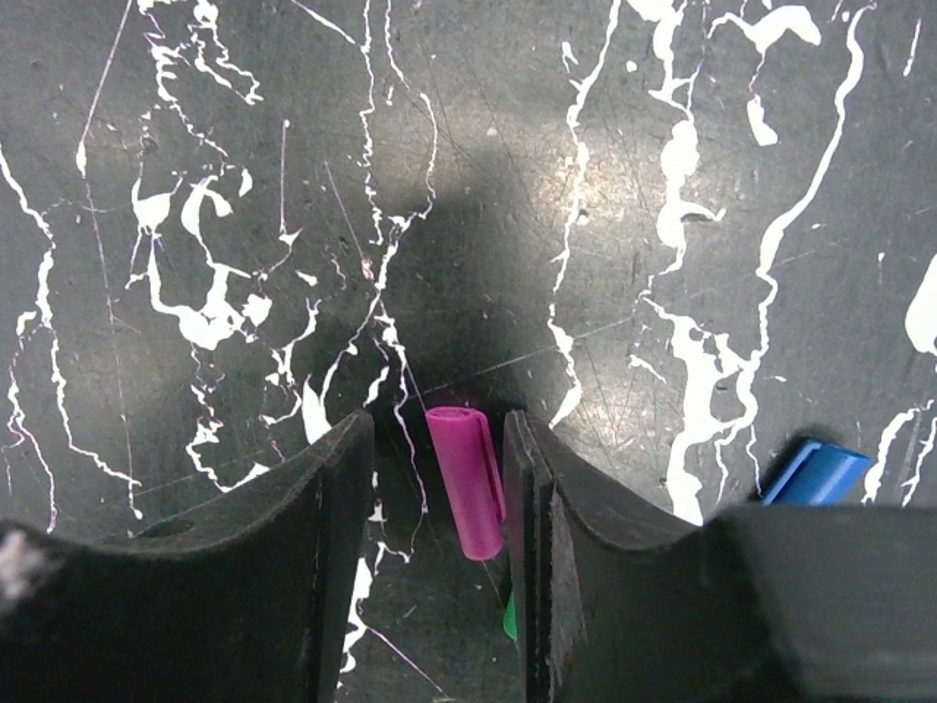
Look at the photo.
From the lens, the magenta cap seen at x=460, y=432 is about 14 cm away.
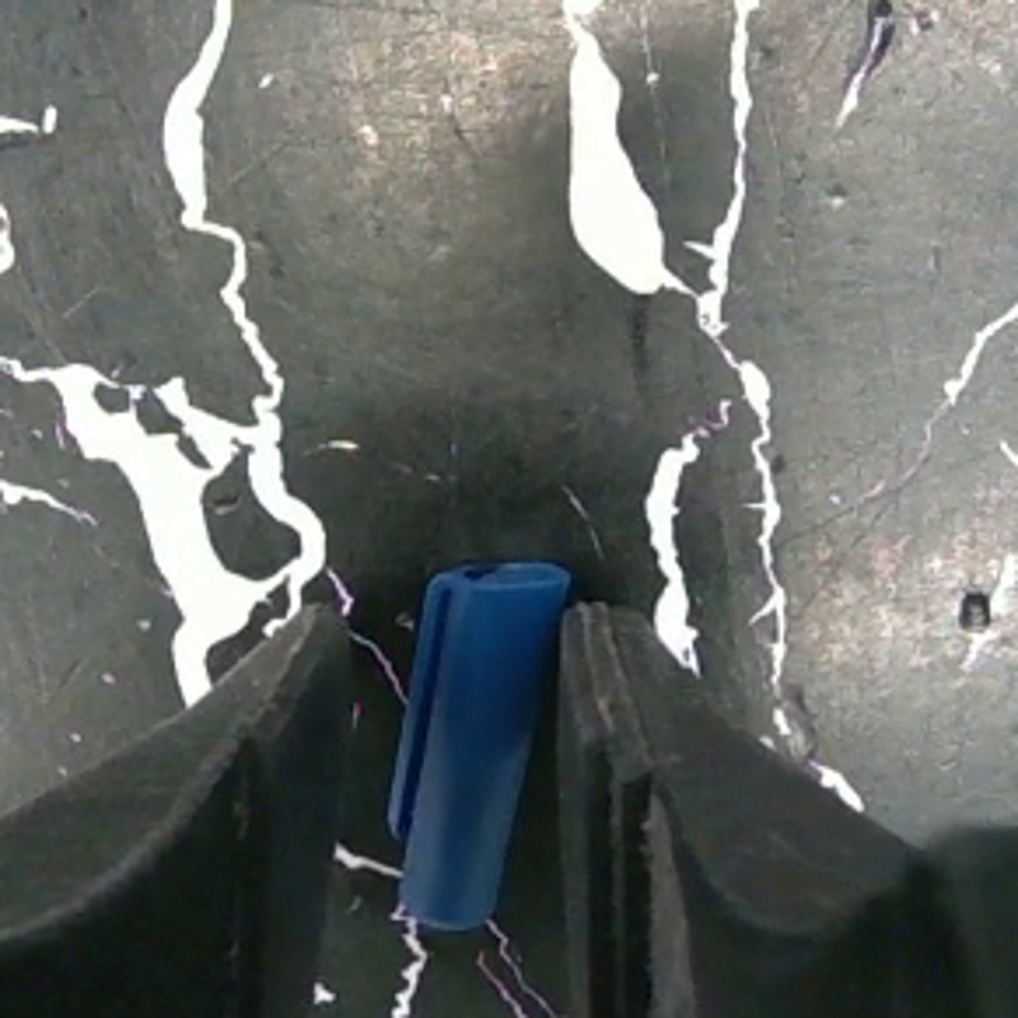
From the lens, the small blue pen cap seen at x=491, y=620 is about 14 cm away.
